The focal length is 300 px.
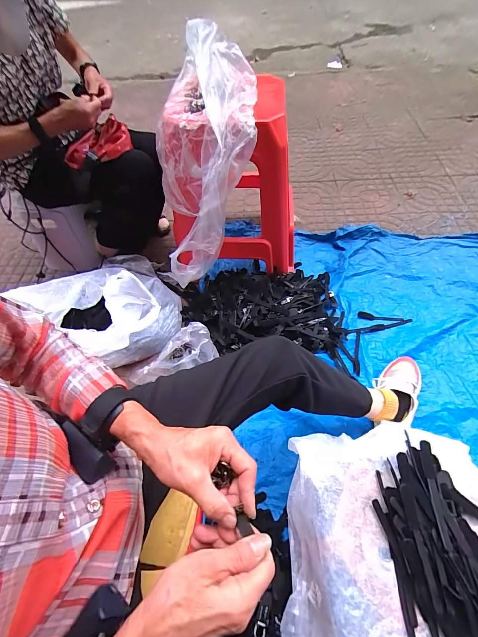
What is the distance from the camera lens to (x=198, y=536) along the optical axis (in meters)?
0.277

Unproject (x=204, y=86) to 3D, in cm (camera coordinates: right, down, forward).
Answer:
(-7.8, -53.0, 69.2)

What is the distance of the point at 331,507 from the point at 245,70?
3.161 ft

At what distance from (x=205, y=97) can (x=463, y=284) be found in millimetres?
996

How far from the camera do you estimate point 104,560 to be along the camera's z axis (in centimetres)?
30.7

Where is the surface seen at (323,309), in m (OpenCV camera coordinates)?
(0.263, -0.029, 0.948)

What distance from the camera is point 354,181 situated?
4.737 ft

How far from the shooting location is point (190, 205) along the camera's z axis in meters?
0.870

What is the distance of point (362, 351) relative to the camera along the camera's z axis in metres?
0.907

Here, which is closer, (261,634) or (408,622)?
(408,622)

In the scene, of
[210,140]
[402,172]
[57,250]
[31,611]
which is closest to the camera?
[31,611]

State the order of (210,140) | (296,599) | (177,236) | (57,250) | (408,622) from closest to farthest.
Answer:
(408,622) → (296,599) → (210,140) → (177,236) → (57,250)

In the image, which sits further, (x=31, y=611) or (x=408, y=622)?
(x=408, y=622)

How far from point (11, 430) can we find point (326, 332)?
80.7cm

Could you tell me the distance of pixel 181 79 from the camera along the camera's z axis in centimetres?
86.7

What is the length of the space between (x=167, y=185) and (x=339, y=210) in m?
0.799

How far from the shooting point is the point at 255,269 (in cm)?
113.5

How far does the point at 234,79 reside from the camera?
724 millimetres

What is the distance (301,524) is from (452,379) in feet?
2.076

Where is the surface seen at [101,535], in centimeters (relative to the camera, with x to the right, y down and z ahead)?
(-13.8, 21.8, 30.5)

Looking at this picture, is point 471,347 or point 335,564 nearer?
point 335,564

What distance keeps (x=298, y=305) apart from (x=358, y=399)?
0.340 metres

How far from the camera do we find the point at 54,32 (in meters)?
0.856
